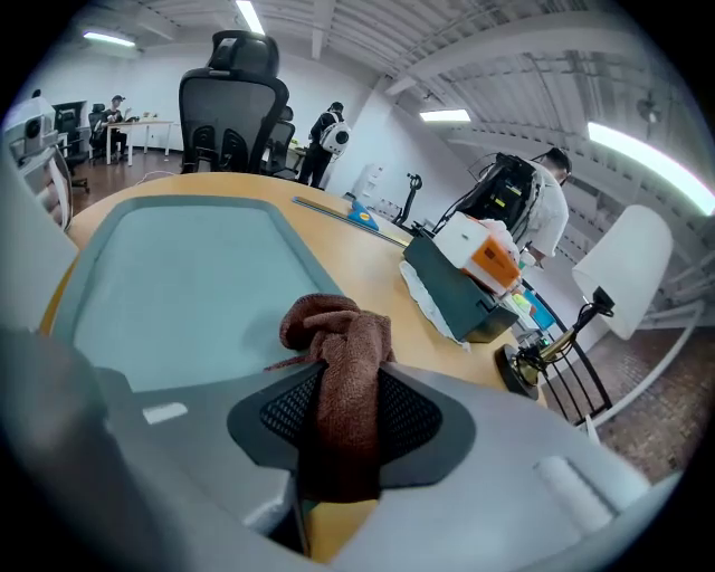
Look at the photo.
Question: Along the viewing direction, how far away is the cloth located at (340, 345)?
Answer: 10.7 centimetres.

Question: Pixel (277, 152) is further than pixel (295, 272) by how much?
Answer: 147.2 centimetres.

Question: Camera distance of pixel (489, 159)?
Answer: 303.6 centimetres.

Question: Please tell me the depth of pixel (310, 194) as seen from the camera.
Answer: 44.8 centimetres.

Question: Looking at this photo, what's the depth of pixel (210, 369)?
Answer: 8.1 centimetres.

Question: depth of pixel (421, 167)
Answer: 357.7 centimetres.

